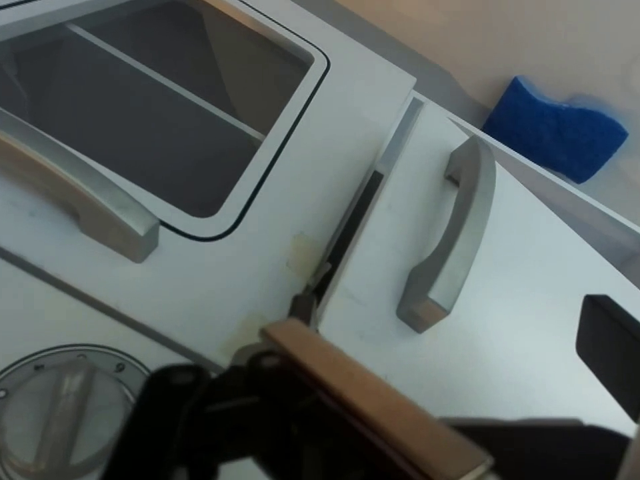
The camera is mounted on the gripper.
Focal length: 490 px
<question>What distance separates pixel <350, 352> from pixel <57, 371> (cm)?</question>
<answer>9.4 cm</answer>
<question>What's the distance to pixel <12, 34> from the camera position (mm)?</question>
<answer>265 mm</answer>
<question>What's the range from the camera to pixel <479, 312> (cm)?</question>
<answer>20.2 cm</answer>
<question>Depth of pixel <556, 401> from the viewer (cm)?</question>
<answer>19.6 cm</answer>
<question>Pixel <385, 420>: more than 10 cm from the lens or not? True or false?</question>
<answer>false</answer>
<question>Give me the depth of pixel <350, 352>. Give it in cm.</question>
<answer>16.3 cm</answer>
